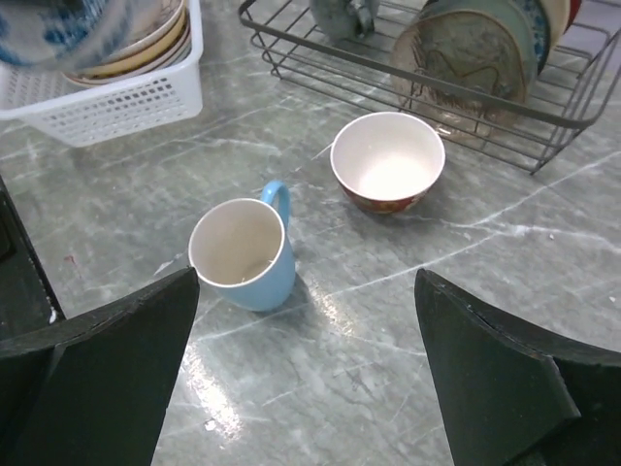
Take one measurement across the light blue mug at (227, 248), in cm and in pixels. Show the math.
Real size ≈ 8.4 cm
Endpoints: (188, 252), (289, 244)
Apparent size = √((289 − 188)² + (252 − 244)²) = 101 px
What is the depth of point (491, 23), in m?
0.36
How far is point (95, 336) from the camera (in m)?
0.08
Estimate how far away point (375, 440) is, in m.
0.33
